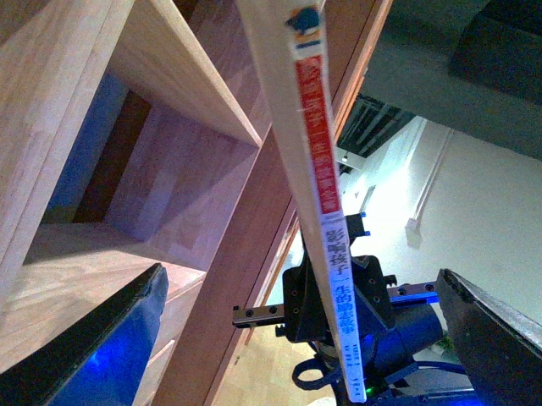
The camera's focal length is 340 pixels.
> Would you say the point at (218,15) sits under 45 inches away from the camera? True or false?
True.
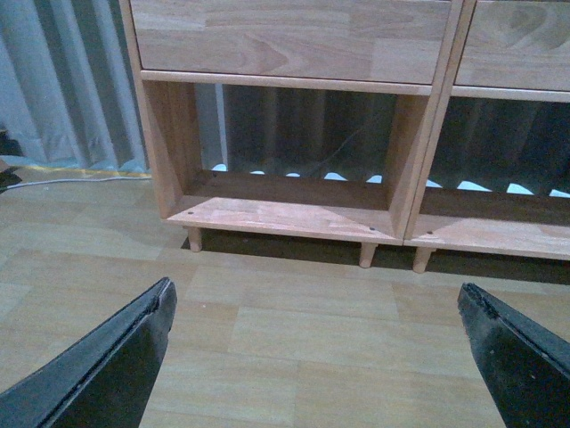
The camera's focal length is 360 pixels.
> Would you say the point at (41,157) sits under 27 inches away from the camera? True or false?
False.
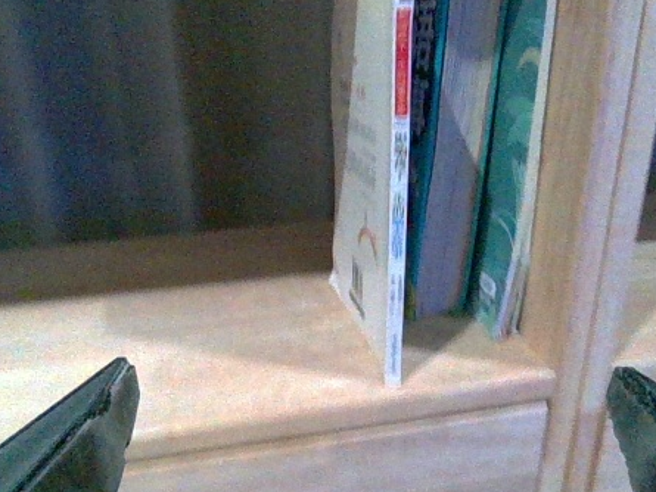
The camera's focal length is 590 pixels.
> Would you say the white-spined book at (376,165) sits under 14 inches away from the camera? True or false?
True.
